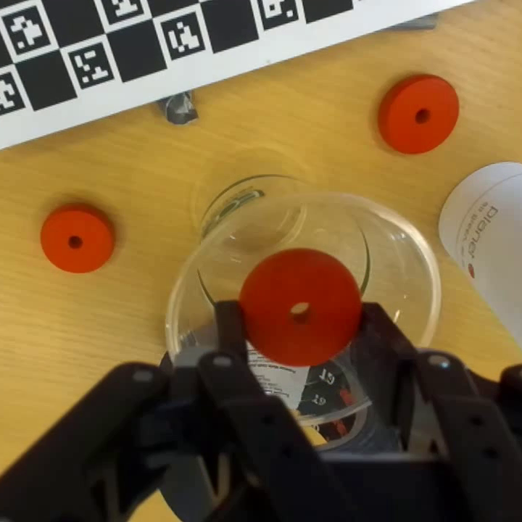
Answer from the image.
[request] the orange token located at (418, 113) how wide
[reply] approximately 4 cm
